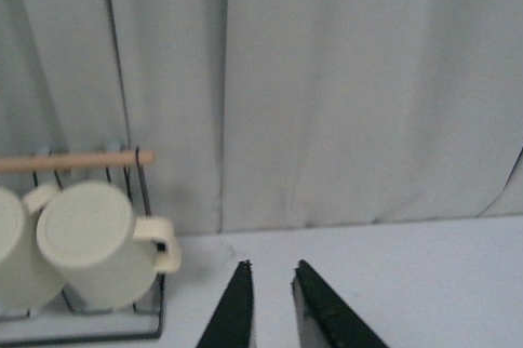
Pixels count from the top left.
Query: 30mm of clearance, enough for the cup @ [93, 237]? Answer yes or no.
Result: no
